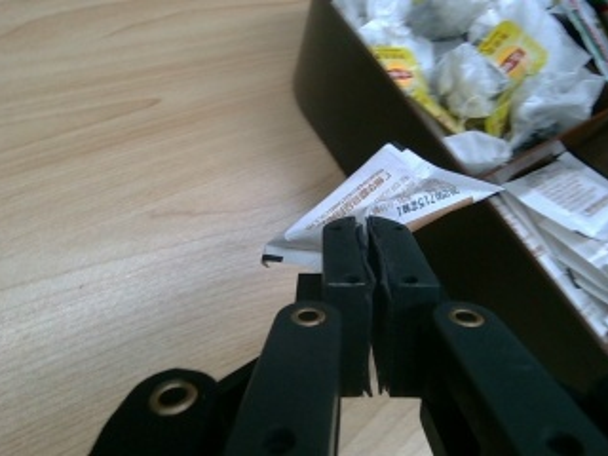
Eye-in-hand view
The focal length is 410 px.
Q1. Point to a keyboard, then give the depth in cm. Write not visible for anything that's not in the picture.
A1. not visible

Q2. Compute the depth of the point at [192, 310] in camera coordinates.
A2. ~16.0 cm

Q3. I need to know: is the point at [145, 373] nearer the camera than the sachet @ [384, 190] is? True or false? Write not visible for anything that's not in the picture.
A3. false

Q4. Does this frame include the box wall? True or false?
A4. true

